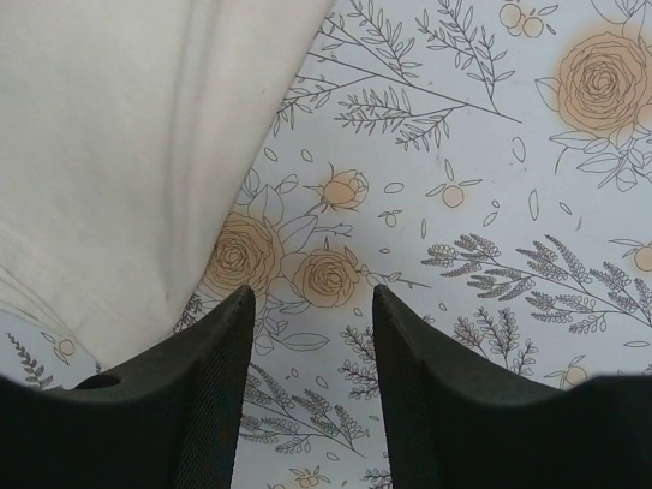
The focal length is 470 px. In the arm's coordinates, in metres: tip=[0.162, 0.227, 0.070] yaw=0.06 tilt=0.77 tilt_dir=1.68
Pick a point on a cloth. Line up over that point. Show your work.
Cloth: pixel (112, 77)
Spot straight below the gripper: (320, 266)
Gap right in the picture ≈ -0.088 m
Gap up in the picture ≈ 0.080 m
Picture right, in the arm's axes = (cos(yaw), sin(yaw)) = (cos(0.06), sin(0.06)) = (0.998, 0.060)
Picture up, in the arm's axes = (-sin(yaw), cos(yaw)) = (-0.060, 0.998)
Move = gap right × picture right + gap up × picture up = -0.088 × (0.998, 0.060) + 0.080 × (-0.060, 0.998) = (-0.093, 0.075) m
Goal = tip + move = (0.162, 0.227) + (-0.093, 0.075) = (0.069, 0.302) m
Length of the move = √((-0.093)² + 0.075²) = 0.119 m
Lined up before the move (within 0.02 m)? 0.119 ≥ 0.02, so no
